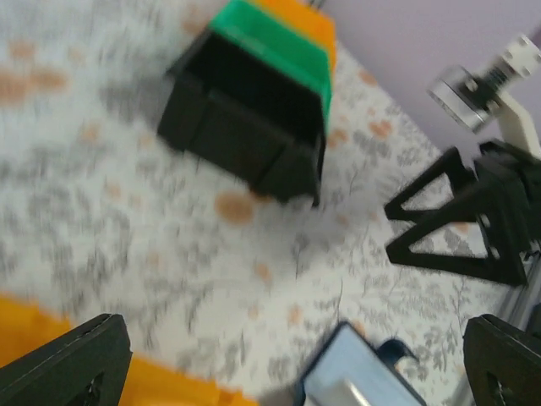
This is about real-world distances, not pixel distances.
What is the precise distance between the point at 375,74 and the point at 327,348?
673 mm

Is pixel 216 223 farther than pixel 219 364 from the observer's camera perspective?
Yes

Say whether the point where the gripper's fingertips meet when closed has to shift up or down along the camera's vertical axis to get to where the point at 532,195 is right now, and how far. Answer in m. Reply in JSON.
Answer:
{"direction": "up", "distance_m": 0.038}

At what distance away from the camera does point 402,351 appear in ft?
1.049

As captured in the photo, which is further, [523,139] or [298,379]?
[298,379]

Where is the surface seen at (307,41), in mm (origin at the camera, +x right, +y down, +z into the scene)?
(49, -214, 482)

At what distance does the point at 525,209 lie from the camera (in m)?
0.197

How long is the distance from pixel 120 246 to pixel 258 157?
0.466 ft

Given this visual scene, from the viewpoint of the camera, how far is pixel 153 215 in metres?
0.307

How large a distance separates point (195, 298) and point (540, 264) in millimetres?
617

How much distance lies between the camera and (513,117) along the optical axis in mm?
214

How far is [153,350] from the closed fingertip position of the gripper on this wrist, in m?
0.184

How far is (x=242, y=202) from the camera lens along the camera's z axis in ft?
1.190

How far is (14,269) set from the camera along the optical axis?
23.6cm

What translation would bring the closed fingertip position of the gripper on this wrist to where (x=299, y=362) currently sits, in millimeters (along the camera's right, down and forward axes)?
(16, 92, 194)

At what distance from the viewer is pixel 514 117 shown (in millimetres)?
213

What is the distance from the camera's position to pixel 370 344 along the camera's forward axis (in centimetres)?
32.2

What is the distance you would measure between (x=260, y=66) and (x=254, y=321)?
260mm

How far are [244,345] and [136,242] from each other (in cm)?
11.4

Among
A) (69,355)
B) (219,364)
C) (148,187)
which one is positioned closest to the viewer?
(69,355)

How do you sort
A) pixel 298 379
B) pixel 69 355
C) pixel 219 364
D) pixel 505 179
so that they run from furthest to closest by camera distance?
pixel 298 379 > pixel 219 364 > pixel 505 179 > pixel 69 355

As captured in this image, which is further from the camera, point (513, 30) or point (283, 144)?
point (513, 30)

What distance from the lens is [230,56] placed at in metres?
0.389

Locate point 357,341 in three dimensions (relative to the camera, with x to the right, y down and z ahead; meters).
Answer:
(0.077, 0.121, 0.316)

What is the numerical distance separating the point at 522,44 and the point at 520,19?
55.4 centimetres

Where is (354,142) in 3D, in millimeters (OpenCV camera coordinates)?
(127, -91, 545)

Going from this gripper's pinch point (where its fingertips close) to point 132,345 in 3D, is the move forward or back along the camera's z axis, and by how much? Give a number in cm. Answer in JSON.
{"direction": "forward", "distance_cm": 14.7}
